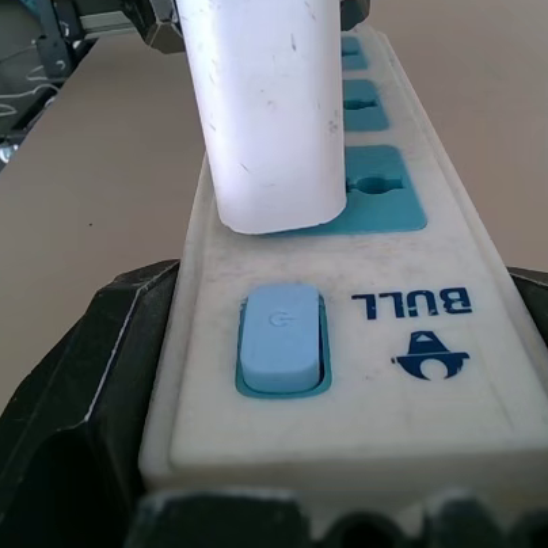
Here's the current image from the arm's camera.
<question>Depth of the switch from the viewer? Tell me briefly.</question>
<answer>Somewhere near 0.072 metres.</answer>
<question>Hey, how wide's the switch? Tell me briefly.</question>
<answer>0.011 metres, roughly.</answer>
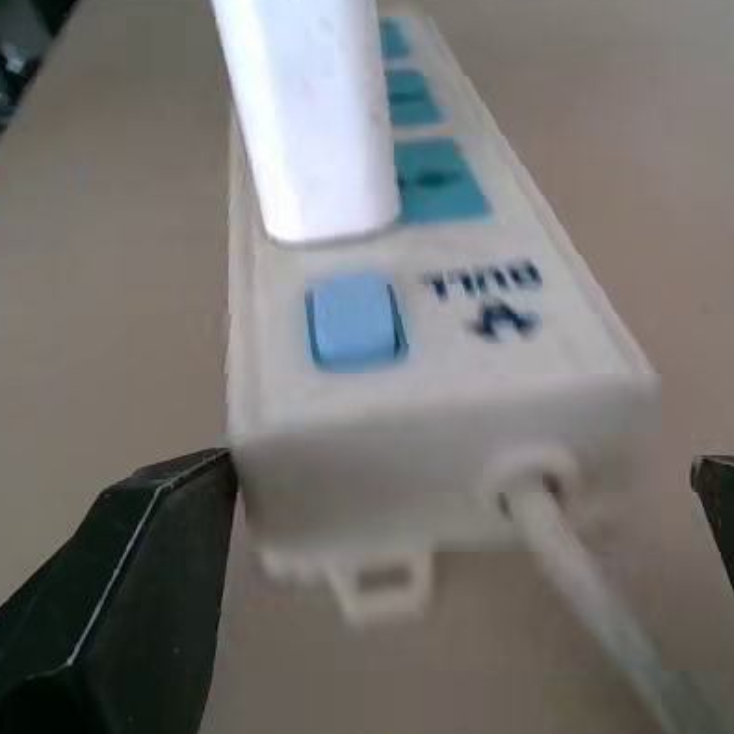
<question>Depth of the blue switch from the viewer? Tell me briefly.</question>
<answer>Somewhere near 0.102 metres.</answer>
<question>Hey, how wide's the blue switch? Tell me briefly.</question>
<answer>0.014 metres, roughly.</answer>
